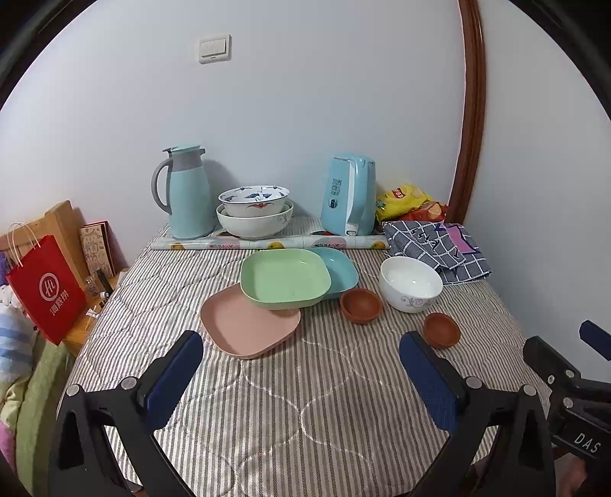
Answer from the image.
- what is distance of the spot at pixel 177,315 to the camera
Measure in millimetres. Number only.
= 368
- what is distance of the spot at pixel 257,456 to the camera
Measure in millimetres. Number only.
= 200
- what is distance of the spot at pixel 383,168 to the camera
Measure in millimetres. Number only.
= 652
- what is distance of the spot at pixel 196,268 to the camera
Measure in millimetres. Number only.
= 480
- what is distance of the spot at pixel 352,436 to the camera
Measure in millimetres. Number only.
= 223
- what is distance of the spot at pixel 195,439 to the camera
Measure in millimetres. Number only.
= 205
